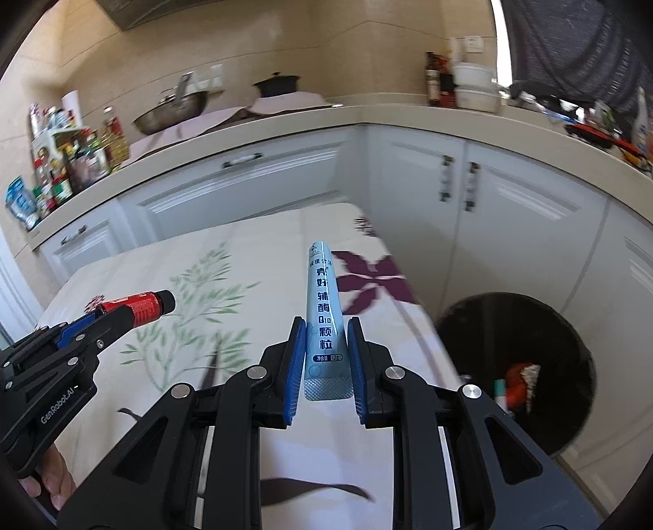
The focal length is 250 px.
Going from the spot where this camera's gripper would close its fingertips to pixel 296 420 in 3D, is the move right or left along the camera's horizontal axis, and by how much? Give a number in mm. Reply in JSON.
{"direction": "left", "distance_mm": 25}

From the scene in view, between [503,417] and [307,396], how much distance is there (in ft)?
0.273

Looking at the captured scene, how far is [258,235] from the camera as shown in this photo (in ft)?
1.338

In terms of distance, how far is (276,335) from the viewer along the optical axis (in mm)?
236

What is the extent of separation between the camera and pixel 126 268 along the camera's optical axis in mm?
389

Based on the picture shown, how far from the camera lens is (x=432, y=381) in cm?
17.5

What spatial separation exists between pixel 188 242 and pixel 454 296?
0.695m

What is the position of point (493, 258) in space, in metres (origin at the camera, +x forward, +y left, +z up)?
(0.497, -0.387, 0.011)

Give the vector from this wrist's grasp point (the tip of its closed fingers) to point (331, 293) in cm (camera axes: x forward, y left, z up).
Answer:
(0.2, -0.1, 2.0)

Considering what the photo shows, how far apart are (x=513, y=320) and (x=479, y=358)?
0.082 m

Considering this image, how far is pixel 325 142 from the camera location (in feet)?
2.373

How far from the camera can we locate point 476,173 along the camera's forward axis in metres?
0.458

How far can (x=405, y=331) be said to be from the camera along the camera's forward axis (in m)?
0.221

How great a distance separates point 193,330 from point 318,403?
16.5 centimetres

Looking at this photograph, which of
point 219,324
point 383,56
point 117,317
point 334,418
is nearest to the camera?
point 117,317

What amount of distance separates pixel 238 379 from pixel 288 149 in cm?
72.4

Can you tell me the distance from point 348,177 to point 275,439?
803 millimetres

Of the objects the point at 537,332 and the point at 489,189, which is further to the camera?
the point at 489,189

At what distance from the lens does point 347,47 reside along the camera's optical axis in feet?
2.459

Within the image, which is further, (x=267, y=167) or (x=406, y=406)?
(x=267, y=167)

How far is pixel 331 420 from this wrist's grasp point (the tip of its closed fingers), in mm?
87

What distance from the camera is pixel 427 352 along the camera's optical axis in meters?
0.198

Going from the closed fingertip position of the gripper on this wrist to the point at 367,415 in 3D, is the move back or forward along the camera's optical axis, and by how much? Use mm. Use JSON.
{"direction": "back", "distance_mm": 66}

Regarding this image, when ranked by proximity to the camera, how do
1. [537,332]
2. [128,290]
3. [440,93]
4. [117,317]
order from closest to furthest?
[117,317] → [537,332] → [128,290] → [440,93]

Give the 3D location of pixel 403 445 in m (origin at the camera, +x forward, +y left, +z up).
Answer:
(0.047, -0.018, -0.044)

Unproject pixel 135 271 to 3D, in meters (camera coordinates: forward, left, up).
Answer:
(0.372, 0.360, -0.016)

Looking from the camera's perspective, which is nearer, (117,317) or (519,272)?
(117,317)
